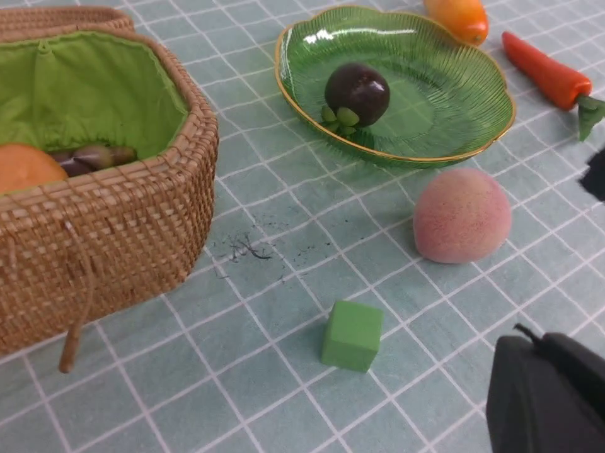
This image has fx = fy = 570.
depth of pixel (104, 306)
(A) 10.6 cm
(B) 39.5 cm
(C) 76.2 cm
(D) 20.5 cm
B
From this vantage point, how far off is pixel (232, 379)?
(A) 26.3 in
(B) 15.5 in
B
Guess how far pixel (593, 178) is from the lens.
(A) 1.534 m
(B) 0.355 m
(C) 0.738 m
B
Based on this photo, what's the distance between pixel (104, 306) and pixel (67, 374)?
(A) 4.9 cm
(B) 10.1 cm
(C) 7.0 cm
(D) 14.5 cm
A
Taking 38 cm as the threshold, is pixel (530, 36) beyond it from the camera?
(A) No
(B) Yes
B
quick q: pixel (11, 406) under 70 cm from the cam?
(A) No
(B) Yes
B
